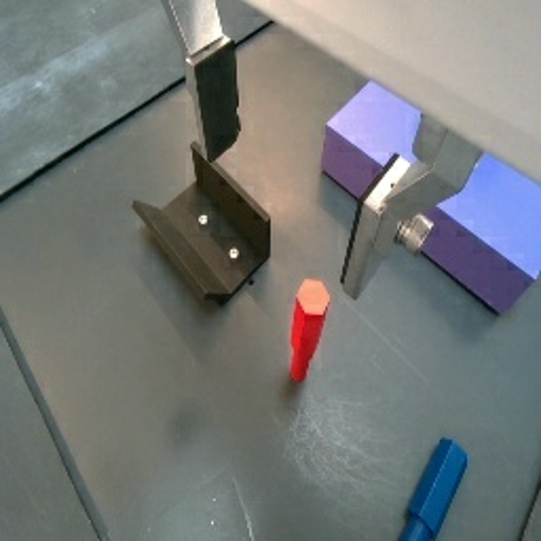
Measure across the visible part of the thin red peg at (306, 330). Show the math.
Physical size ≈ 2.2 cm
Edges: (292, 327), (321, 333)
Size in pixels = √((321 - 292)² + (333 - 327)²) = 30 px
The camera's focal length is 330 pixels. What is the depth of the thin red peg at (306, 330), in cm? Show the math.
Distance = focal length · physical size / size in pixels = 330 · 2.2 / 30 = 24.2 cm
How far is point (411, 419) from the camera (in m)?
0.29
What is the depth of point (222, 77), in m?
0.16
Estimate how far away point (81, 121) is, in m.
0.42
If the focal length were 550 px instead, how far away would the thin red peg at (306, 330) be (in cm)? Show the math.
Distance = focal length · physical size / size in pixels = 550 · 2.2 / 30 = 40.3 cm
